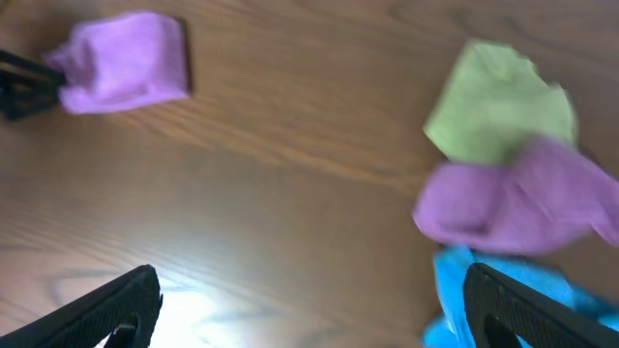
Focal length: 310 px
camera to the surface at (335, 106) distance pls
[inches] -> Around 16.9 inches
What is the distance between the camera and the surface at (81, 151) in inches? -> Around 16.8 inches
The surface at (528, 233) — depth in inches? -> Around 14.5 inches
Find the distance between the surface at (457, 313) and the camera. [inches] -> Around 12.6 inches
Measure how far the surface at (54, 173) and the surface at (81, 151) are from each other. [inches] -> Around 1.8 inches
Determine whether the surface at (54, 173) is located at a distance greater than 7.5 inches from the camera. Yes or no? -> Yes
How far into the scene is the surface at (272, 185), counting from the camera in inches? -> Around 16.2 inches
